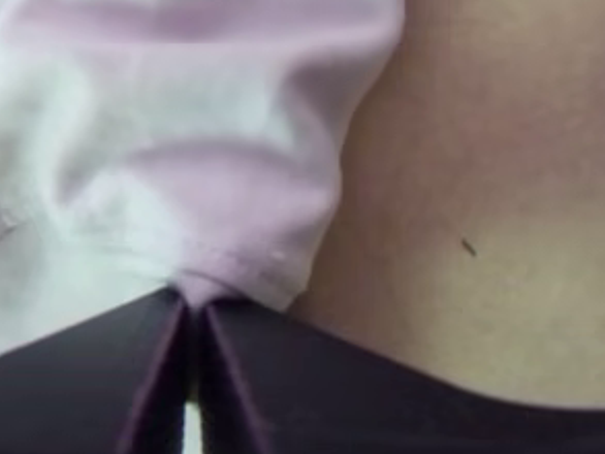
camera depth of the spot at (403, 52) - 0.11 m
camera depth of the spot at (383, 38) - 0.11 m
camera depth of the spot at (3, 21) - 0.12 m
camera depth of the spot at (9, 298) - 0.13 m
camera depth of the spot at (308, 320) - 0.14 m
camera depth of the spot at (170, 77) - 0.11 m
the spot at (255, 157) z distance from camera - 0.11 m
